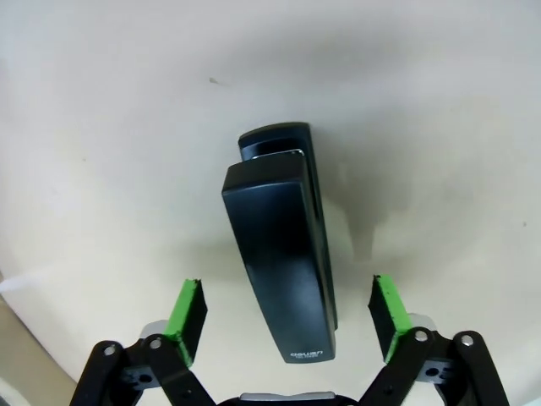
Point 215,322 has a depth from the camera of 188 millimeters.
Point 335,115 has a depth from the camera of 131 millimeters.
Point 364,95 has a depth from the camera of 125 millimeters.
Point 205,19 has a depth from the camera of 119 millimeters.
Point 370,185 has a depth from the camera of 141 millimeters.
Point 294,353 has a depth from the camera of 140 millimeters.
